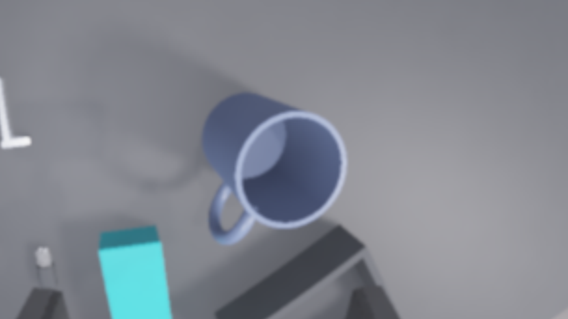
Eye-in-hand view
Depth reading at the hex key at x=4, y=118, in cm? Answer in JSON. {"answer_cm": 27.5}
Going by depth from the camera, is the point at x=414, y=60 the nearer one relative to the block at x=138, y=295? Answer in JSON. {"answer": false}
For this image, is the camera closer to the mug at x=274, y=165 or not, when compared with the point at x=449, y=243? Answer in JSON. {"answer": true}
What distance is there between the block at x=138, y=295 and the point at x=367, y=262, in cm? Answer in JSON. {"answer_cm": 20.7}
Which is at a greater distance from the camera, the plug at x=45, y=269 or the point at x=367, y=262? Answer in JSON. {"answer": "point at x=367, y=262"}
Report the point-to-point distance between the mug at x=274, y=165 and the plug at x=45, y=269. Answer in cm. Answer in JSON. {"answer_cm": 22.0}
Let me check the distance from the hex key at x=4, y=118 to the point at x=449, y=243. Answer in cm. Answer in JSON. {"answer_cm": 49.6}
Does the point at x=509, y=288 appear closer to the camera than the point at x=28, y=90 in this picture? Answer in JSON. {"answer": false}
